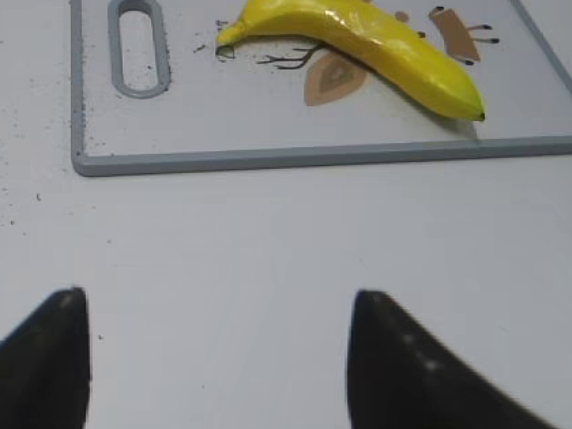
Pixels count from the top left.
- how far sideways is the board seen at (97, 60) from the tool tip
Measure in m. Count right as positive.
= -0.084
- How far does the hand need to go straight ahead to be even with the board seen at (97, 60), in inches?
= 14.7
